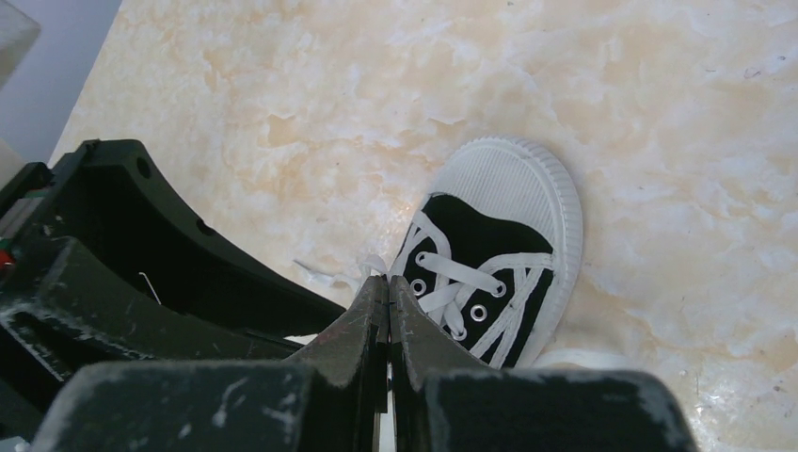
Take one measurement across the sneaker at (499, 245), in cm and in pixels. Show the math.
True size: about 9.4 cm
Endpoints: (423, 201), (572, 288)
Apparent size = sqrt((572 - 423)^2 + (288 - 201)^2) = 173 px
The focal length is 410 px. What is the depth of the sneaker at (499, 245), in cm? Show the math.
Depth = focal length * true size / apparent size = 410 * 9.4 / 173 = 22.3 cm
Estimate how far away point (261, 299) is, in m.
0.174
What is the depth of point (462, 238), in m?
0.221
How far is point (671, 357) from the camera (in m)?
0.209
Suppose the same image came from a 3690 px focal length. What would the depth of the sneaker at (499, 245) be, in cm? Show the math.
Depth = focal length * true size / apparent size = 3690 * 9.4 / 173 = 200.5 cm
